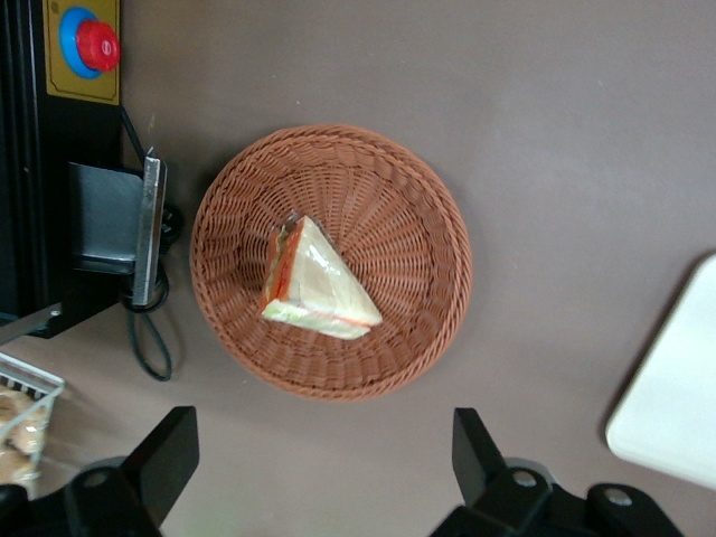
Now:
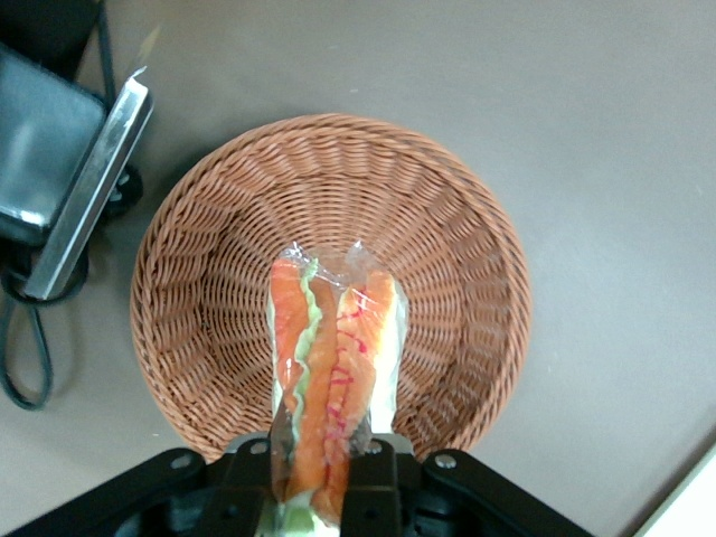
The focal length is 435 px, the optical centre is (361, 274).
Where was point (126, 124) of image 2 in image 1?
[155, 184]
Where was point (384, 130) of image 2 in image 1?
[315, 130]
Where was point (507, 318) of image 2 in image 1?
[449, 238]
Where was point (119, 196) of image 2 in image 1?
[169, 228]
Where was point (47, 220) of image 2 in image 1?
[133, 257]
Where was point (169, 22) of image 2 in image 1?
[164, 101]
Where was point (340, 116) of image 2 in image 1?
[285, 130]
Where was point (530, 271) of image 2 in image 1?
[474, 194]
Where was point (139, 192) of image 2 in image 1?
[182, 221]
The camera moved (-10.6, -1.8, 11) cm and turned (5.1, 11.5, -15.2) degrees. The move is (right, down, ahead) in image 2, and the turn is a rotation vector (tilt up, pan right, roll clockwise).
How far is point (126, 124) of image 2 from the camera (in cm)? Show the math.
Same point in image 1: (155, 184)
Lens distortion: small
Without the rotation = (155, 184) rotated by (-5.1, -11.5, 15.2) degrees = (73, 147)
Shift in x = 73 - 126 = -53 px
Pixels from centre = 73 - 361 = -288 px
Depth = (focal length * move right - pixels from centre * move ahead) / shift = (435 * (-10.6) - (-288) * 11) / (-53) = (-4611 - (-3168)) / (-53) = -1443 / (-53) = 27.2 cm
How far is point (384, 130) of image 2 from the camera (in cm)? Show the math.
Same point in image 1: (315, 130)
Lens distortion: small
Without the rotation = (315, 130) rotated by (-5.1, -11.5, 15.2) degrees = (262, 149)
Shift in x = 262 - 384 = -122 px
Pixels from centre = 262 - 361 = -99 px
Depth = (focal length * move right - pixels from centre * move ahead) / shift = (435 * (-10.6) - (-99) * 11) / (-122) = (-4611 - (-1089)) / (-122) = -3522 / (-122) = 28.9 cm
